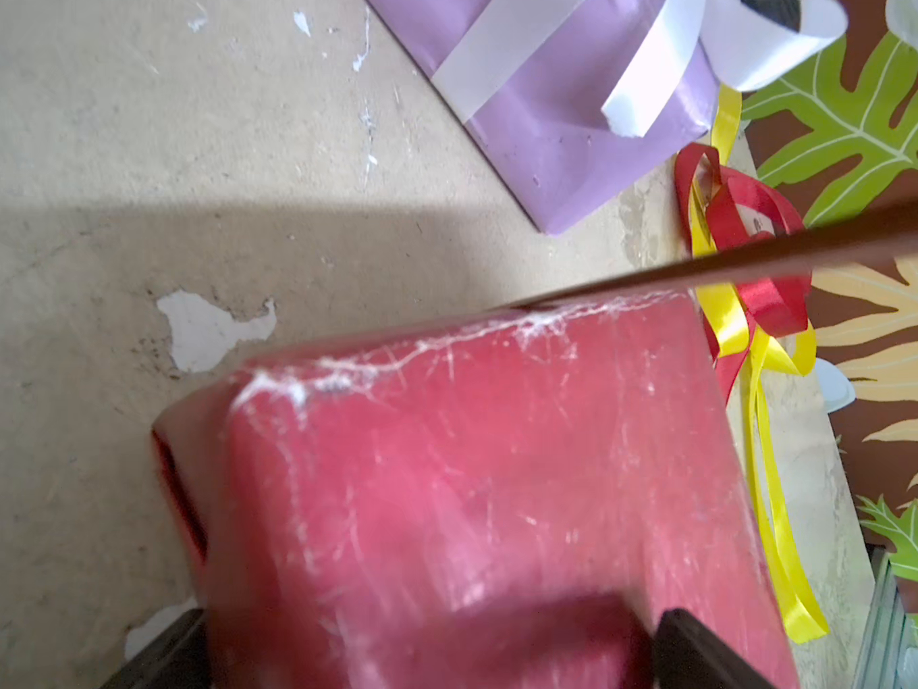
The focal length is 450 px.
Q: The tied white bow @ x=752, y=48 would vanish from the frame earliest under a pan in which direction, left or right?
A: left
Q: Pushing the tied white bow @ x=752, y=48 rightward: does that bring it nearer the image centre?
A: no
